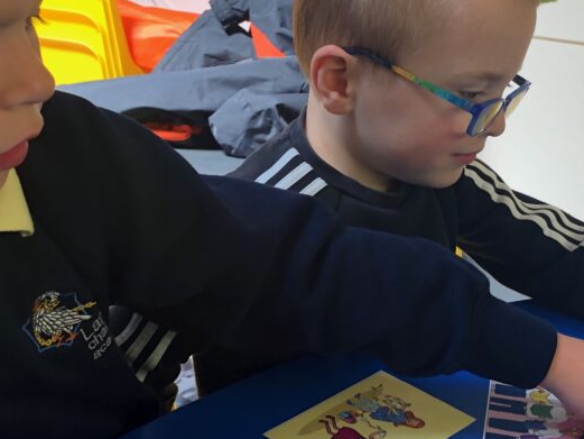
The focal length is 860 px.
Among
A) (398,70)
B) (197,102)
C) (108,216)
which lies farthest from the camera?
(197,102)

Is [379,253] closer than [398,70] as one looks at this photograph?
Yes

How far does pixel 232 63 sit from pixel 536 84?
79cm

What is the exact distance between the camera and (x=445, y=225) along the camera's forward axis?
107cm

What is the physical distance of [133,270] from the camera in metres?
0.75

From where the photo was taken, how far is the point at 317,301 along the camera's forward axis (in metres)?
0.76

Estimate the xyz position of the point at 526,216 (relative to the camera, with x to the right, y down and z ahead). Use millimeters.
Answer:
(289, -4, 1047)

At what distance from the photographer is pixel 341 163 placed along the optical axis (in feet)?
3.36

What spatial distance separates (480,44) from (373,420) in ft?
1.36

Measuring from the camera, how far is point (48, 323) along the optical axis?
0.69 metres

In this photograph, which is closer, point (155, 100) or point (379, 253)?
point (379, 253)

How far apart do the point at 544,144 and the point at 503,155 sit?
128 mm

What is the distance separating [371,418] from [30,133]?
1.20ft

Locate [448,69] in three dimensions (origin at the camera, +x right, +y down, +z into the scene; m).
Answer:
(0.17, -0.16, 0.92)

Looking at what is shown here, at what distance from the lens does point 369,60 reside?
951mm

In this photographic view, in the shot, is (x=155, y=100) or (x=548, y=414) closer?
(x=548, y=414)

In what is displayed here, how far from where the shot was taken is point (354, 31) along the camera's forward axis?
0.97 meters

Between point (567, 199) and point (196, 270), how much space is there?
5.70 feet

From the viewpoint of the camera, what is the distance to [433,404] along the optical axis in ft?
2.48

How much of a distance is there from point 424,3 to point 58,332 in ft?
1.63

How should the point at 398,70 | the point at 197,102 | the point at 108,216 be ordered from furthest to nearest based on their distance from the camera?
the point at 197,102
the point at 398,70
the point at 108,216

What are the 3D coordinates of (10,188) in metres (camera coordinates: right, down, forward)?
(-0.21, -0.02, 0.67)

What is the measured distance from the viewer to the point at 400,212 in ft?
3.34
